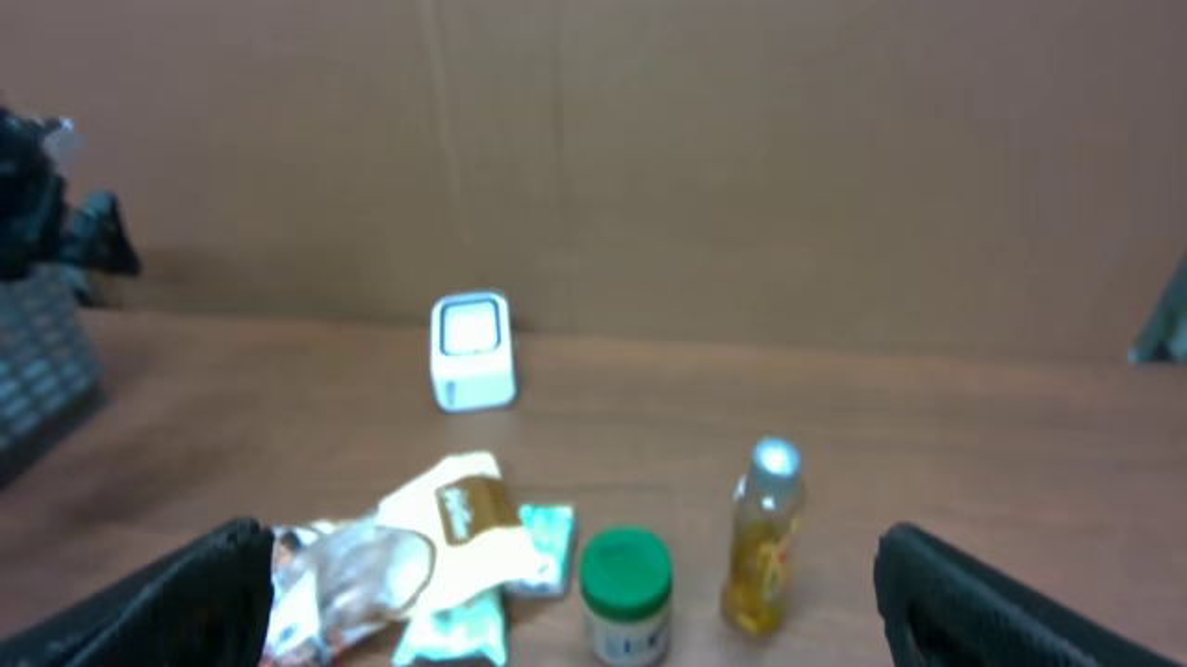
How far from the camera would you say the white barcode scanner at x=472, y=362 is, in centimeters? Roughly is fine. 67 cm.
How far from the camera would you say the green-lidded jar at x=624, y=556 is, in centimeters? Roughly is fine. 42 cm.
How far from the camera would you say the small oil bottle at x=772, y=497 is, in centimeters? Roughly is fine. 39 cm.
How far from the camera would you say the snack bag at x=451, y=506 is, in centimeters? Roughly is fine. 50 cm.
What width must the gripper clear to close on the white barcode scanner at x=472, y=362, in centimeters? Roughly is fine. 9 cm.
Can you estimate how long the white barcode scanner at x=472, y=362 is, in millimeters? 144 mm.
